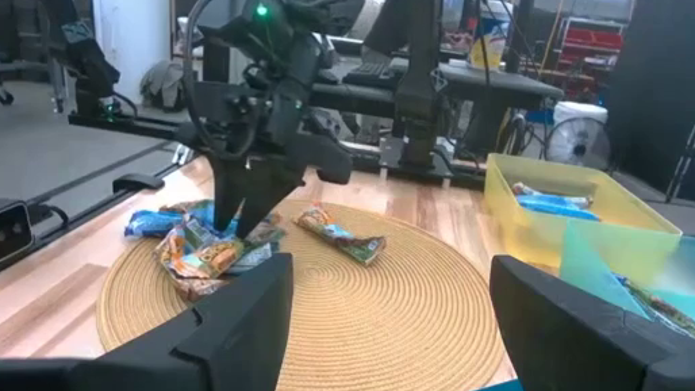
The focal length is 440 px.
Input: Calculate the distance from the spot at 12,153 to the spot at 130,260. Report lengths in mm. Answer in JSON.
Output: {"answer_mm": 2726}
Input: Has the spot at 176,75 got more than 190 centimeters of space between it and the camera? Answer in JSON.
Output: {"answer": true}
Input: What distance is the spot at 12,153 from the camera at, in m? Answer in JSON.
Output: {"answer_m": 2.520}
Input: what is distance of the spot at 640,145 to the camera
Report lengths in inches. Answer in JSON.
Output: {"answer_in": 125.8}
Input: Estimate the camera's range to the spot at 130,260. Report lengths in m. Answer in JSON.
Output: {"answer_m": 0.424}
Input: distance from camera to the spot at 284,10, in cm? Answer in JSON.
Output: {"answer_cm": 40.7}
